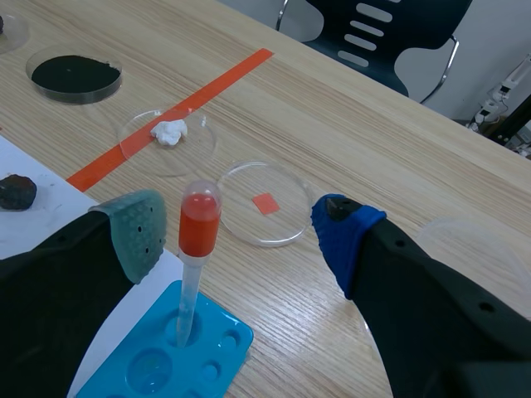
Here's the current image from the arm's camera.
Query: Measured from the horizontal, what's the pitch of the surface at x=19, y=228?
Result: approximately 0°
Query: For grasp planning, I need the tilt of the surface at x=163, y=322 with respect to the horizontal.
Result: approximately 6°
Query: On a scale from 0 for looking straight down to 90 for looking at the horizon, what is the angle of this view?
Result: approximately 38°
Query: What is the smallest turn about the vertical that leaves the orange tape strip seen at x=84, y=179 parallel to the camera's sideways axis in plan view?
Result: approximately 59°
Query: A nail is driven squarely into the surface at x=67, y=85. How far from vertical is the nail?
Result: approximately 3°
